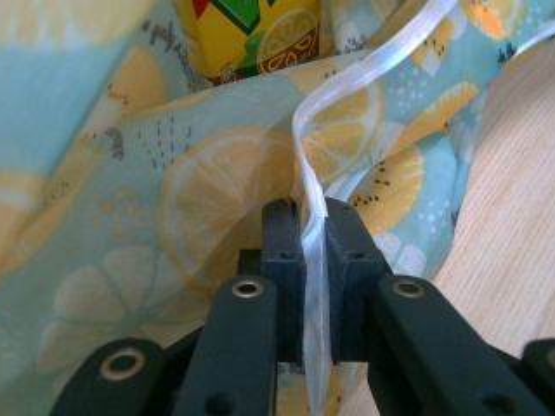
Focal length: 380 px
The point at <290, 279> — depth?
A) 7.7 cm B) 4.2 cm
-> A) 7.7 cm
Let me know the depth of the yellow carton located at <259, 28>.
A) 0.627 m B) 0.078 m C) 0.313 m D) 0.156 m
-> D) 0.156 m
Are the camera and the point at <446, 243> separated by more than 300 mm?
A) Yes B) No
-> B) No
